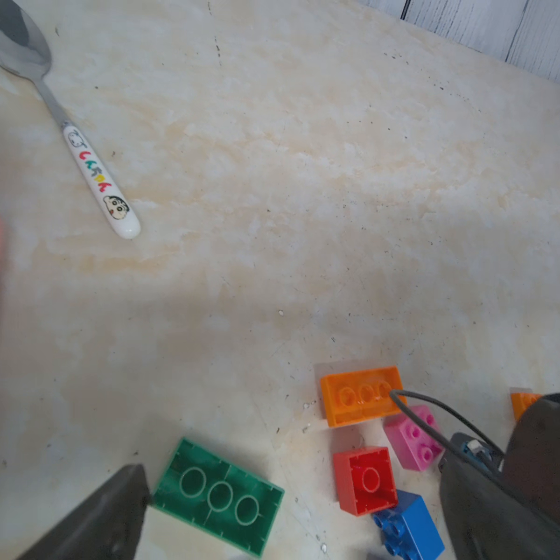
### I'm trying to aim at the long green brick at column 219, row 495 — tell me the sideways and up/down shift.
1.4 in left, then 3.0 in down

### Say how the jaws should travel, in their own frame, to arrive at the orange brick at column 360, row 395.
2.0 in right, then 2.6 in down, then 4.0 in forward

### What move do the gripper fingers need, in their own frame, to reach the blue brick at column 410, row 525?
2.8 in right, then 4.2 in down, then 1.8 in forward

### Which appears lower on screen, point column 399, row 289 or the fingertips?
the fingertips

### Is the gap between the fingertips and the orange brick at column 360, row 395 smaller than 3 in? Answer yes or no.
no

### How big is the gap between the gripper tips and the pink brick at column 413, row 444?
6.2 in

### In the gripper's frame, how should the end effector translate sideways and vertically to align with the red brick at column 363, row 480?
1.9 in right, then 3.9 in down

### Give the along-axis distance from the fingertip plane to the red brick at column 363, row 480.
2.6 in

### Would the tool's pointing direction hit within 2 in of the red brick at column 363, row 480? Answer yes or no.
no

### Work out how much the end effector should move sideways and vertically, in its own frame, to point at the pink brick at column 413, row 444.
3.4 in right, then 3.8 in down

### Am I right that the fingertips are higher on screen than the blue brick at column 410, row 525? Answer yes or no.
yes

